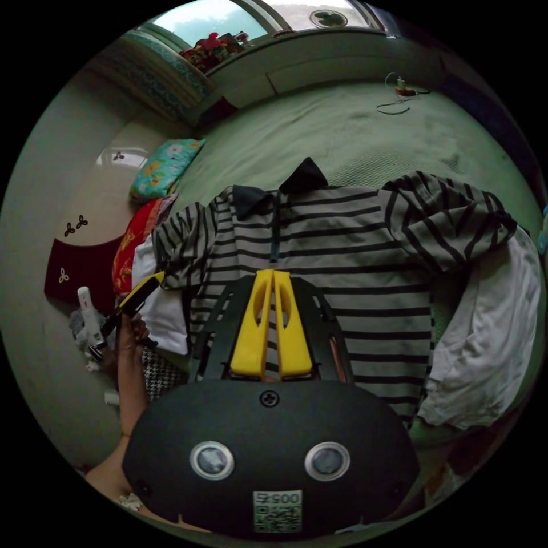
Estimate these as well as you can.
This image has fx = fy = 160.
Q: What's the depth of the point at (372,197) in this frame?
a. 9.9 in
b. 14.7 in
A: a.
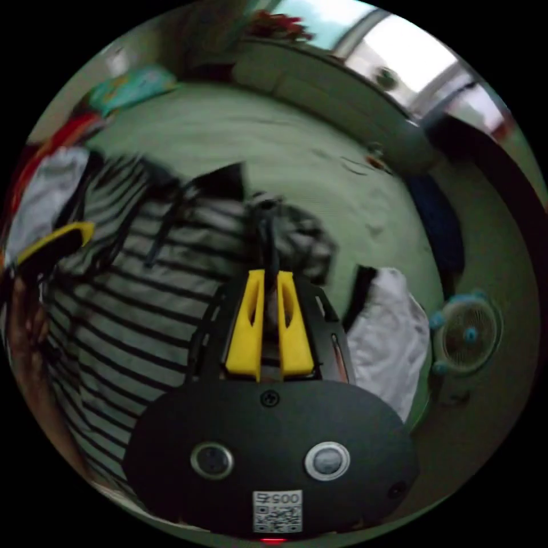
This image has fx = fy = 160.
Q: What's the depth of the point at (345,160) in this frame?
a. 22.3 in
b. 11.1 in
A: a.
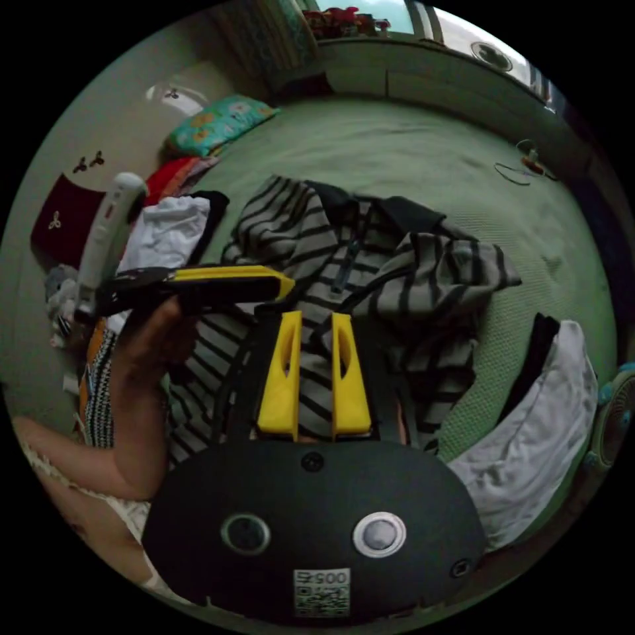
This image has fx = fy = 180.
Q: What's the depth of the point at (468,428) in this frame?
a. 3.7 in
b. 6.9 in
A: b.
